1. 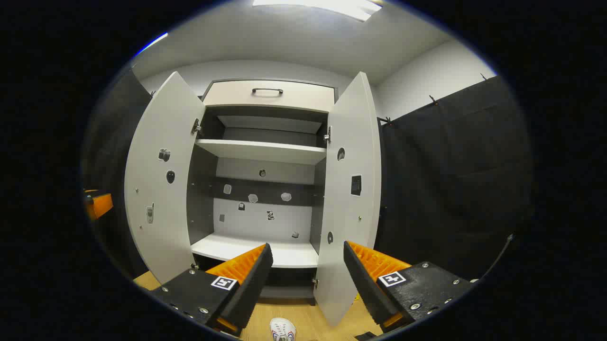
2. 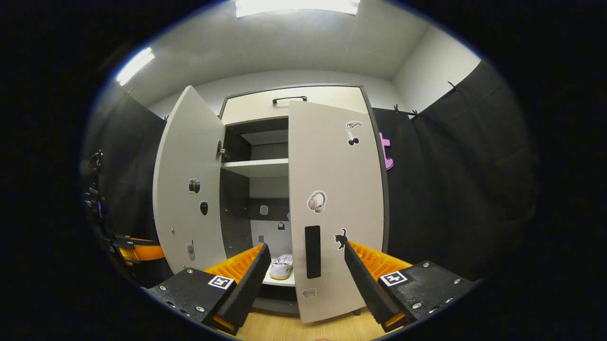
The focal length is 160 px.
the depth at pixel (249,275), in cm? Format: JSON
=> {"result_cm": 8.2}
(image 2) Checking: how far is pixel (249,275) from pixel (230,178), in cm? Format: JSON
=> {"result_cm": 50.0}
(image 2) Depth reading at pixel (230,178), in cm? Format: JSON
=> {"result_cm": 51.9}
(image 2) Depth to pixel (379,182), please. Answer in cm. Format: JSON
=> {"result_cm": 36.6}
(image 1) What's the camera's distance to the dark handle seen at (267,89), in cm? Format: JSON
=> {"result_cm": 46.7}
